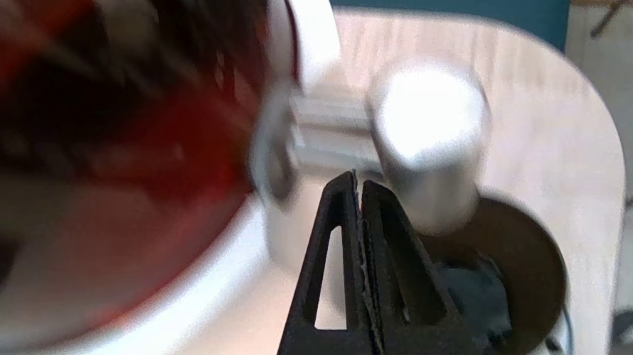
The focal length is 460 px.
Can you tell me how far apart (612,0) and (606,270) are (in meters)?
1.10

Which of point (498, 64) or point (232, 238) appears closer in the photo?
point (232, 238)

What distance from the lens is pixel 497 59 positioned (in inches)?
15.81

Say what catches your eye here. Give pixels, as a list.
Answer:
- tap (429, 139)

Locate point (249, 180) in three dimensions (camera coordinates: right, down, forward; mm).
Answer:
(-20, 1, 142)

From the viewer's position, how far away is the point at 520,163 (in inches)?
14.72

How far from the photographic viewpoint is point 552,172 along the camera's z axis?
14.36 inches

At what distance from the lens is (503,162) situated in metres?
0.38

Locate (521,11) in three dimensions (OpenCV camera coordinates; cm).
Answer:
(34.5, -27.8, 79.7)

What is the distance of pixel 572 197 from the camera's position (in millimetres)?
352

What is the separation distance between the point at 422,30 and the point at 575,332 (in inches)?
11.34

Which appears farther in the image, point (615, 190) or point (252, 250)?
point (615, 190)

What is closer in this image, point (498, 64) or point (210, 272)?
point (210, 272)

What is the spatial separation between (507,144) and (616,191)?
0.282 ft

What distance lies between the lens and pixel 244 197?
14.4 centimetres

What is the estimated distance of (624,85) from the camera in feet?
3.54

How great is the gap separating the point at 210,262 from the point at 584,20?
1.31 m

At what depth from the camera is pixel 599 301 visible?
31.4 centimetres
